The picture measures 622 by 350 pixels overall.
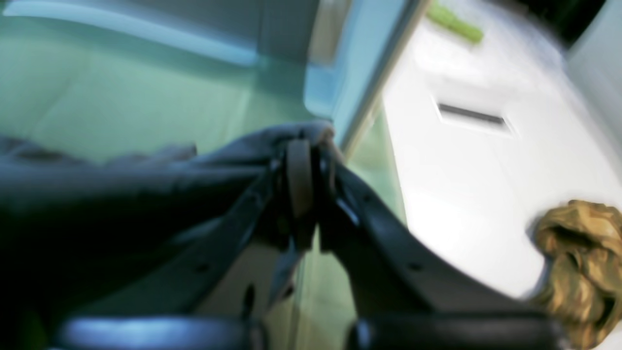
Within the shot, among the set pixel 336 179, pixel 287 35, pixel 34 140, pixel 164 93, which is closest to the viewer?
pixel 336 179

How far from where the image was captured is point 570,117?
0.82m

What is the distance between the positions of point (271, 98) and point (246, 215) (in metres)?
0.46

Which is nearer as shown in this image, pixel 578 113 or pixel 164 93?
pixel 164 93

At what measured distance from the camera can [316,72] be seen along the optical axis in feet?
1.92

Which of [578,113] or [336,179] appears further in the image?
[578,113]

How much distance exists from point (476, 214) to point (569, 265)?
0.17 m

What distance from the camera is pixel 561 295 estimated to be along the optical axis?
15.87 inches

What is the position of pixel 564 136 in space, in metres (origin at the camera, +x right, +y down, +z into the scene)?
(0.717, -0.111, 0.744)

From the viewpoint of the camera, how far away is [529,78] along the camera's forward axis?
35.74 inches

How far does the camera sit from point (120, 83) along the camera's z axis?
1.384ft

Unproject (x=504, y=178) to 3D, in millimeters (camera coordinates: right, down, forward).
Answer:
(407, 7, 559)

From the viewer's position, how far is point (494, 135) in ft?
2.10

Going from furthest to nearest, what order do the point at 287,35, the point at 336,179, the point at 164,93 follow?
the point at 287,35 → the point at 164,93 → the point at 336,179

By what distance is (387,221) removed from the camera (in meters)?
0.07

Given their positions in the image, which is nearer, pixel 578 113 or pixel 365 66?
pixel 365 66

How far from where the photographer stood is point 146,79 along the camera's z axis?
44.1cm

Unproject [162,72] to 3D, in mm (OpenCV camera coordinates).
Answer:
(-259, -179, 461)

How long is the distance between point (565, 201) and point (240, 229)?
2.495ft

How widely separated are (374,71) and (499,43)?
1027 mm

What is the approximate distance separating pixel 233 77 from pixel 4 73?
0.33m

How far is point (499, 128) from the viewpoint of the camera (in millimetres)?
665

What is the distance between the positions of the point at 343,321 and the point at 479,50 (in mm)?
1022
